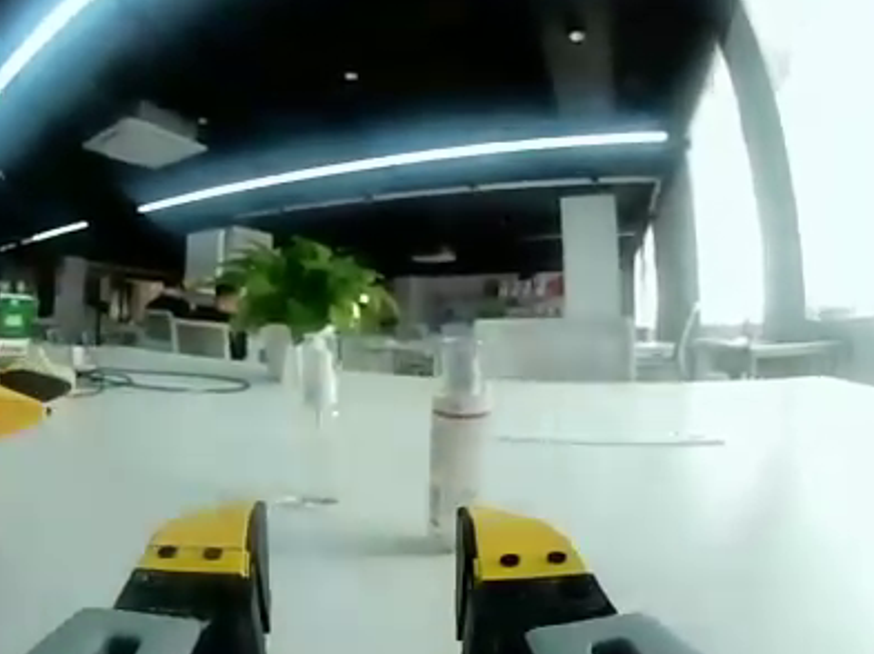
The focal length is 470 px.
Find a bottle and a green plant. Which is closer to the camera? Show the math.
Bottle: pixel (459, 403), depth ≈ 25.0 cm
Green plant: pixel (301, 285), depth ≈ 93.8 cm
Depths: 25.0 < 93.8
Closer to the camera: bottle
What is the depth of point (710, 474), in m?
0.305
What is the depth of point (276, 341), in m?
0.993
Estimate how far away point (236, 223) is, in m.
5.596
